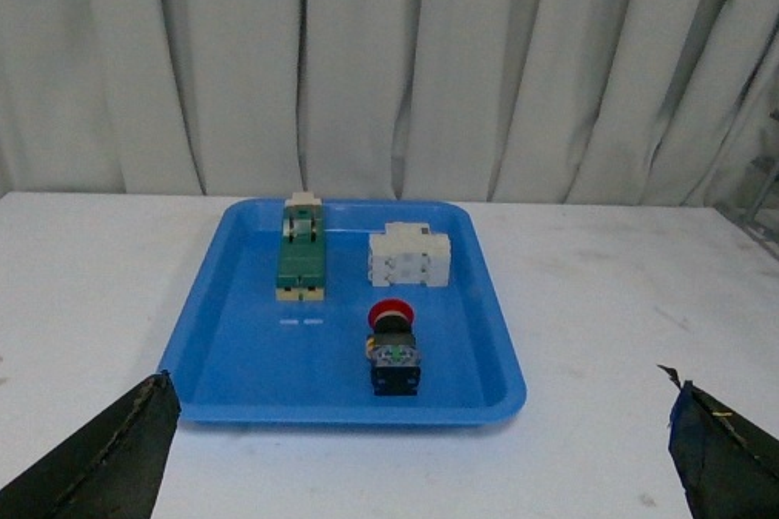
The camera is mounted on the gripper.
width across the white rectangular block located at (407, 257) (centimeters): 7.5
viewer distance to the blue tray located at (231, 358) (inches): 19.5
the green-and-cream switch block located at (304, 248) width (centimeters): 4.3
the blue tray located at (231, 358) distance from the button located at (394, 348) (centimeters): 13.4
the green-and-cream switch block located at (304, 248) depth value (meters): 0.591
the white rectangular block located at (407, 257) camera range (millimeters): 578
